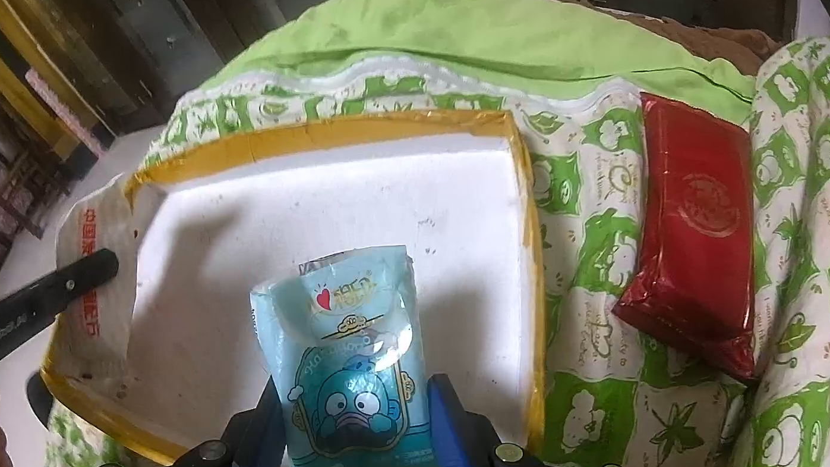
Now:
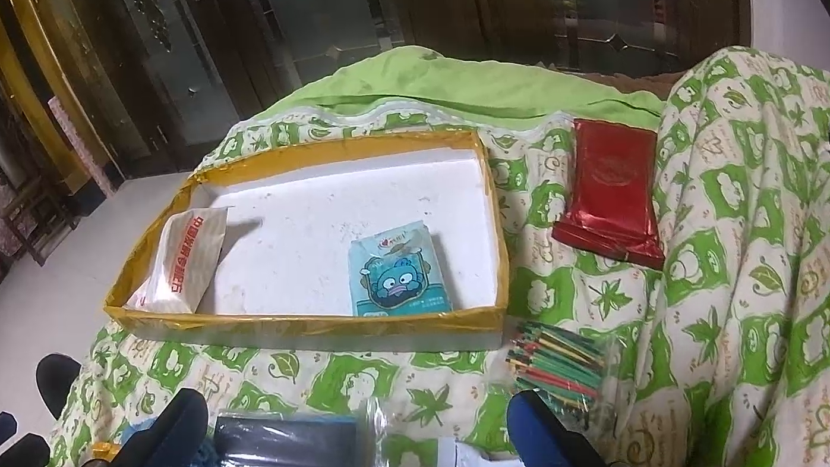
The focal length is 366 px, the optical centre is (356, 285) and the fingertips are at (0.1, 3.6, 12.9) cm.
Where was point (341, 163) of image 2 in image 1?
[308, 154]
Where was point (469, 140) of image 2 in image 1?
[499, 125]
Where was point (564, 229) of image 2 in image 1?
[633, 304]
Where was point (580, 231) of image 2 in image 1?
[655, 310]
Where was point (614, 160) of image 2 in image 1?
[705, 184]
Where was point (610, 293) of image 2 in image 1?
[677, 425]
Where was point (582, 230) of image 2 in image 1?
[658, 309]
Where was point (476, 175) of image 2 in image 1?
[508, 183]
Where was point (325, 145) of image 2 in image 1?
[282, 132]
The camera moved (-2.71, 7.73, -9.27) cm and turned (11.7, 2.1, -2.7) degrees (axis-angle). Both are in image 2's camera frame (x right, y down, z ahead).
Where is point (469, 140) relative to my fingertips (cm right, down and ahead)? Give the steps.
Same point in image 1: (499, 125)
Lens distortion: noticeable, but triangulation still works here
Without the rotation = (499, 125) rotated by (-11.7, -2.1, 2.7) degrees = (481, 215)
Disparity in y = 215 - 140 = 75 px
Pixels from centre = 215 - 285 = -70 px
Depth = (focal length * move down - pixels from centre * move ahead) / disparity = (366 * 7.73 - (-70) * (-9.27)) / 75 = (2829.18 - 648.9) / 75 = 2180.28 / 75 = 29.1 cm
Right of the camera: about 9.9 cm
Down from the camera: about -12.6 cm
From the fingertips = (right, down, depth) - fingertips = (9.9, -12.6, 29.1) - (0.1, 3.6, 12.9) = (9.8, -16.2, 16.2) cm
Would closing now pinch that exact spot? no
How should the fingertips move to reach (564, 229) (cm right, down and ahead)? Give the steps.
Same point in image 1: (633, 304)
Lens distortion: too large to triangulate
Depth: about 21.3 cm
Right of the camera: about 13.8 cm
Down from the camera: about -3.7 cm
From the fingertips = (right, down, depth) - fingertips = (13.8, -3.7, 21.3) - (0.1, 3.6, 12.9) = (13.7, -7.3, 8.4) cm
Would closing now pinch that exact spot? no
